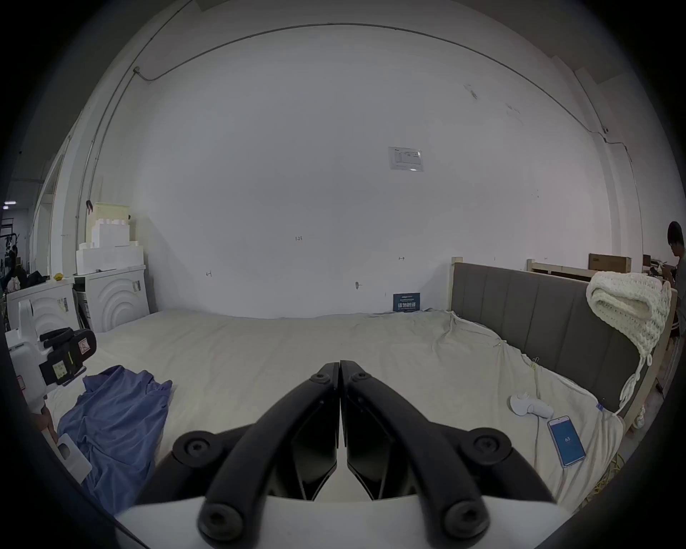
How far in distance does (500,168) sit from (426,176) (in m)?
0.703

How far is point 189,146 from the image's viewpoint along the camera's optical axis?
1048 millimetres

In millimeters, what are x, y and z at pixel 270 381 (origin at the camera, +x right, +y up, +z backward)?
(-218, -317, -528)

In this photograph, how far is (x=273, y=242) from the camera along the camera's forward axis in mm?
1163

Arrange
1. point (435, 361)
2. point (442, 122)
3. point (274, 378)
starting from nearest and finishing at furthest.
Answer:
point (274, 378), point (435, 361), point (442, 122)

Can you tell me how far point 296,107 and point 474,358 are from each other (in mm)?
1682

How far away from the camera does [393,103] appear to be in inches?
41.44

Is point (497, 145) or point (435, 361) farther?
point (497, 145)

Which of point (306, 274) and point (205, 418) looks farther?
point (306, 274)

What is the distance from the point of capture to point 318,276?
3.912 ft

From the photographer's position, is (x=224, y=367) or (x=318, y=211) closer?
(x=224, y=367)

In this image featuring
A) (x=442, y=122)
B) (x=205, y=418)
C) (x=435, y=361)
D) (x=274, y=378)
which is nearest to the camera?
(x=205, y=418)

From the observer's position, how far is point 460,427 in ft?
1.046

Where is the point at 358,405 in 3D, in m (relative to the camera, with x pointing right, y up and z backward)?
(0.006, -0.054, -0.073)

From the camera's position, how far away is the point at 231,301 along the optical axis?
1198 millimetres

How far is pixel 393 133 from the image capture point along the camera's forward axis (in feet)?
3.574

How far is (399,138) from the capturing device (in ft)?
3.591

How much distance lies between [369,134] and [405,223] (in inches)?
24.58

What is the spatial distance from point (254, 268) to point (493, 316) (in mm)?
1304

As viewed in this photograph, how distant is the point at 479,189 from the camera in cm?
114.2

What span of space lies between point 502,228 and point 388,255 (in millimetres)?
933

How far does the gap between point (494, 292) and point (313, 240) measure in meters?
0.978

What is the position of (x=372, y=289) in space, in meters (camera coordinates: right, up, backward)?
(0.176, -0.088, -1.210)
